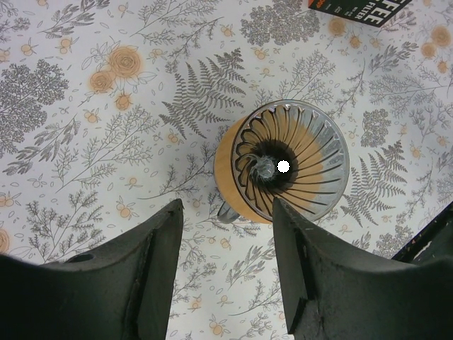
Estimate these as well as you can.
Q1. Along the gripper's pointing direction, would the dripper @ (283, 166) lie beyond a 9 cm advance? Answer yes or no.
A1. Yes.

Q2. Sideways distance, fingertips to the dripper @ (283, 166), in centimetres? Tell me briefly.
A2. Best guess: 6.0 cm to the right.

